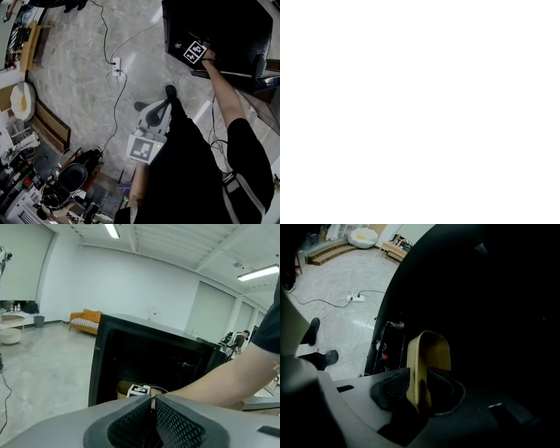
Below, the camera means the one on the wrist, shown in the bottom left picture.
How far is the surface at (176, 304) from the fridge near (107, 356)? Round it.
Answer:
3.8 m
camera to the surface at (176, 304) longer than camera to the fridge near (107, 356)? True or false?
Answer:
True
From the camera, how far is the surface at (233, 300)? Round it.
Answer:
3.6 m
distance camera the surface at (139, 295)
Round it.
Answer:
3.8 m
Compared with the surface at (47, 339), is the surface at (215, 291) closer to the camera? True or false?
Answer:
False
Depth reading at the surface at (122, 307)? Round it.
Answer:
3.9 m
